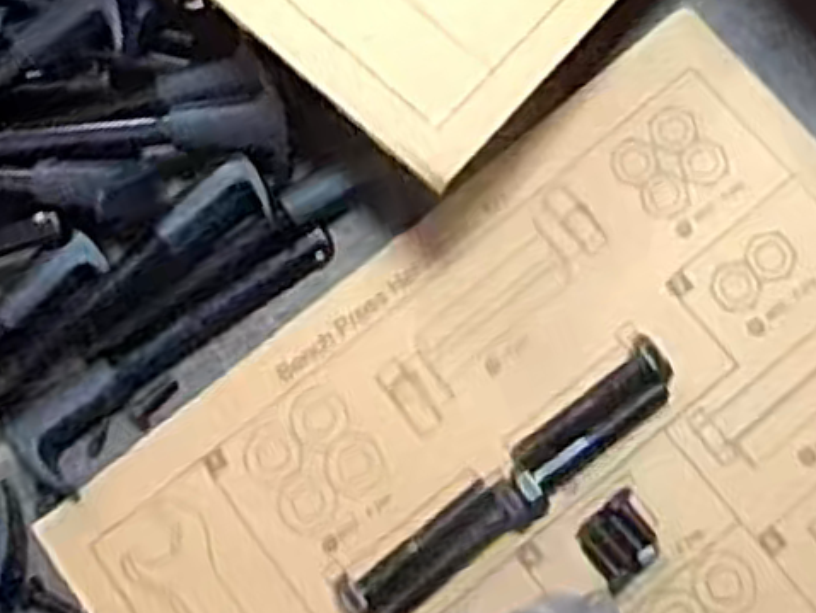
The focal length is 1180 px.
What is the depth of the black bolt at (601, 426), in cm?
39.9
